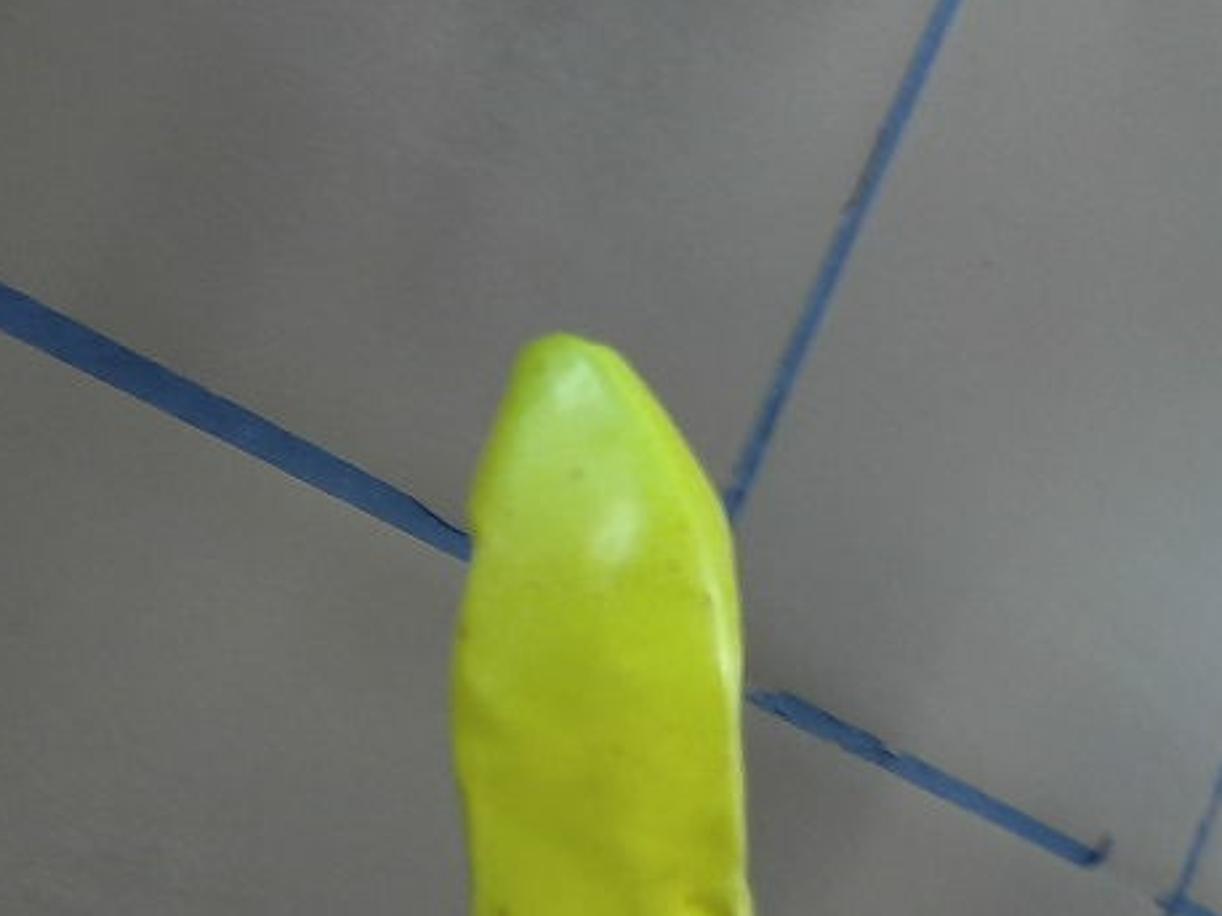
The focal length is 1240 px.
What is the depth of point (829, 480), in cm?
44.8
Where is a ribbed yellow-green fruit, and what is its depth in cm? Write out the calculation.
Pixel: (600, 656)
Opposite edges: (453, 715), (737, 698)
Size in pixels = √((737 - 453)² + (715 - 698)²) = 285 px
Actual size ≈ 3.4 cm
Distance = focal length · actual size / size in pixels = 1240 · 3.4 / 285 = 14.8 cm
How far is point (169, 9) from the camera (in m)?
0.30
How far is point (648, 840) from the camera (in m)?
0.14
